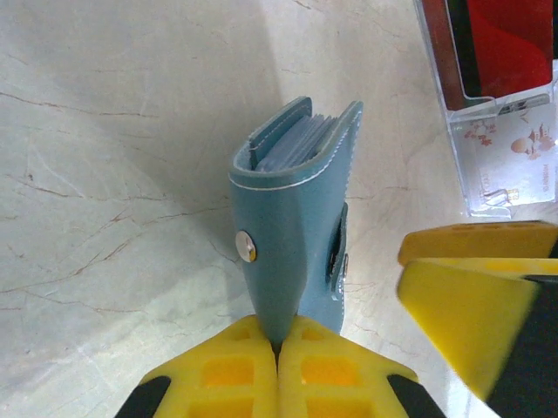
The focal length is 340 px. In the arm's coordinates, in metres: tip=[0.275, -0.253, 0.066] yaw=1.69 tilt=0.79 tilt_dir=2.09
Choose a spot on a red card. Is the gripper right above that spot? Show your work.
Red card: pixel (502, 44)
Where the gripper would land: (190, 290)
Error right in the image: about 0.176 m
Error up in the image: about 0.108 m
Image right, in the arm's axes = (cos(yaw), sin(yaw)) = (cos(1.69), sin(1.69)) = (-0.119, 0.993)
Image up, in the arm's axes = (-sin(yaw), cos(yaw)) = (-0.993, -0.119)
Move = error right * image right + error up * image up = 0.176 * (-0.119, 0.993) + 0.108 * (-0.993, -0.119) = (-0.128, 0.162) m
Target = tip + move = (0.275, -0.253) + (-0.128, 0.162) = (0.147, -0.091) m
Distance to move = sqrt((-0.128)^2 + 0.162^2) = 0.206 m
Lined up (within 0.02 m)? 0.206 >= 0.02, so no
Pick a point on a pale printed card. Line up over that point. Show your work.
Pale printed card: pixel (510, 165)
Where the gripper would land: (190, 290)
Error right in the image: about 0.233 m
Error up in the image: about 0.038 m
Image right, in the arm's axes = (cos(yaw), sin(yaw)) = (cos(1.69), sin(1.69)) = (-0.119, 0.993)
Image up, in the arm's axes = (-sin(yaw), cos(yaw)) = (-0.993, -0.119)
Move = error right * image right + error up * image up = 0.233 * (-0.119, 0.993) + 0.038 * (-0.993, -0.119) = (-0.065, 0.227) m
Target = tip + move = (0.275, -0.253) + (-0.065, 0.227) = (0.210, -0.026) m
Distance to move = sqrt((-0.065)^2 + 0.227^2) = 0.236 m
Lined up to begin with (within 0.02 m)? 0.236 >= 0.02, so no
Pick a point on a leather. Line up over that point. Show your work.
Leather: pixel (291, 218)
Where the gripper would land: (190, 290)
Error right in the image: about -0.006 m, ignoring height (the point only appears right of the landing spot because of the viewpoint)
Error up in the image: about 0.036 m
Image right, in the arm's axes = (cos(yaw), sin(yaw)) = (cos(1.69), sin(1.69)) = (-0.119, 0.993)
Image up, in the arm's axes = (-sin(yaw), cos(yaw)) = (-0.993, -0.119)
Move = error right * image right + error up * image up = -0.006 * (-0.119, 0.993) + 0.036 * (-0.993, -0.119) = (-0.035, -0.010) m
Target = tip + move = (0.275, -0.253) + (-0.035, -0.010) = (0.240, -0.263) m
Distance to move = sqrt((-0.035)^2 + (-0.010)^2) = 0.036 m
Lined up to begin with (within 0.02 m)? 0.036 >= 0.02, so no
